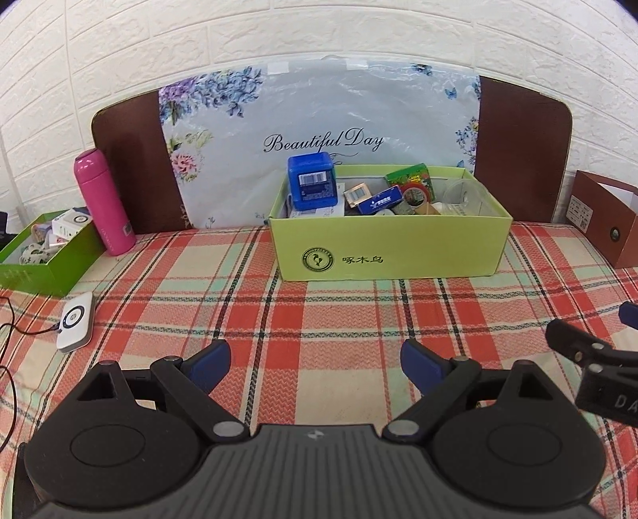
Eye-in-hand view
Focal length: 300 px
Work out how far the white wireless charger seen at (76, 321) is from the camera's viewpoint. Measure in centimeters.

29.8 centimeters or so.

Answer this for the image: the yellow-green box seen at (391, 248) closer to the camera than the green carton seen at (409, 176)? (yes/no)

Yes.

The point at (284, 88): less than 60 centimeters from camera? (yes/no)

Yes.

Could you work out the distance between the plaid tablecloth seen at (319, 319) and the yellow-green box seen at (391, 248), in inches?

Somewhere around 4.4 inches.

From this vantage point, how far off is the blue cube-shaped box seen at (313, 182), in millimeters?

It's about 337 millimeters away.

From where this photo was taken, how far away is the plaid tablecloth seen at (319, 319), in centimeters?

The camera is 31.4 centimeters from the plaid tablecloth seen at (319, 319).

